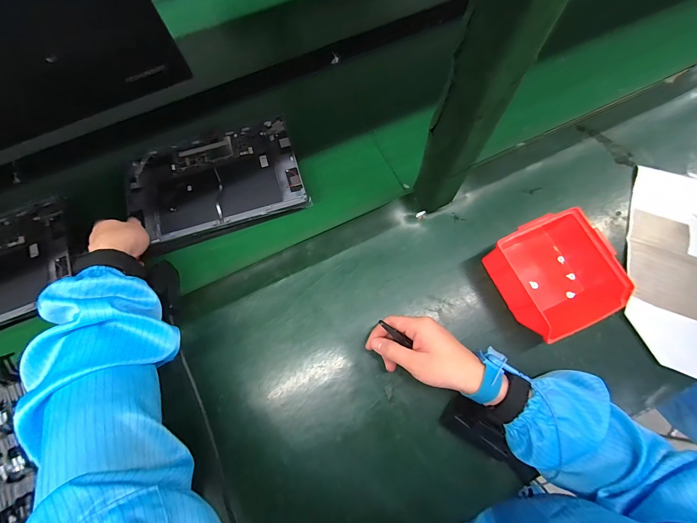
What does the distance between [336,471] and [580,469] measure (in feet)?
0.86

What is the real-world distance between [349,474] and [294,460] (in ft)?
0.23

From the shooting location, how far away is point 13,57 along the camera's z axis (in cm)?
36.4

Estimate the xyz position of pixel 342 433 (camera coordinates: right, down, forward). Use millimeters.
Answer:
(-7, 213, 379)

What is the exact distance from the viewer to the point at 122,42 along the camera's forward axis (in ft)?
1.32

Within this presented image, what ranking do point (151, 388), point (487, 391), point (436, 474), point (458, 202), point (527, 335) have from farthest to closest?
point (458, 202)
point (527, 335)
point (436, 474)
point (487, 391)
point (151, 388)

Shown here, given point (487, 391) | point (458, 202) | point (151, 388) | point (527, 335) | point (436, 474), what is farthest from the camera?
point (458, 202)

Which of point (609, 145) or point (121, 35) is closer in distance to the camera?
point (121, 35)

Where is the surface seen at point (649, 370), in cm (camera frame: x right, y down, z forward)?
(39.7, 14.4, 40.5)

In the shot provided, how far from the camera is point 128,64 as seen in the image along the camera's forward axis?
42.7cm

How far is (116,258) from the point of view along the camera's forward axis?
32.6 cm

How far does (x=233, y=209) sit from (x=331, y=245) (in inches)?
6.03

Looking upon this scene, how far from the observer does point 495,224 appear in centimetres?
46.2

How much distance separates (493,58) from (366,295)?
0.947 feet

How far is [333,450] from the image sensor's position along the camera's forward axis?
375 mm

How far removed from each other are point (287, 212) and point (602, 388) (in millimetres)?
440

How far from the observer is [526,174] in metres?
0.48

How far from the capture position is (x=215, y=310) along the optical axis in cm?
42.9

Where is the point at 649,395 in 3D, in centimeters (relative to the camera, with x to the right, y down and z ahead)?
(38.9, 17.4, 39.7)

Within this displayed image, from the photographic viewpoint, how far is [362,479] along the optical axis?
0.37 meters

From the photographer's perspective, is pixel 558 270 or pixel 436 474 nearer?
pixel 436 474

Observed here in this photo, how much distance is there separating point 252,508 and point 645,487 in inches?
15.95

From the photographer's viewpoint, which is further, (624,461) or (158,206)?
(158,206)
